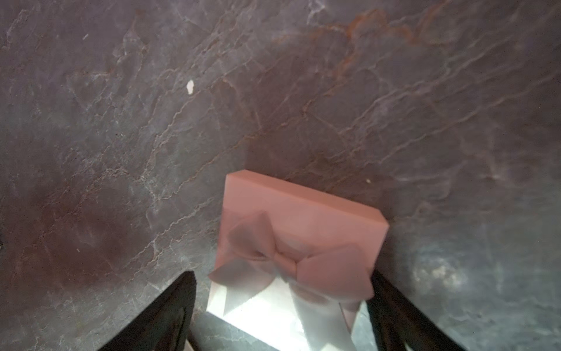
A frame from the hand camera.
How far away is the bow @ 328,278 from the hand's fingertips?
1.1 in
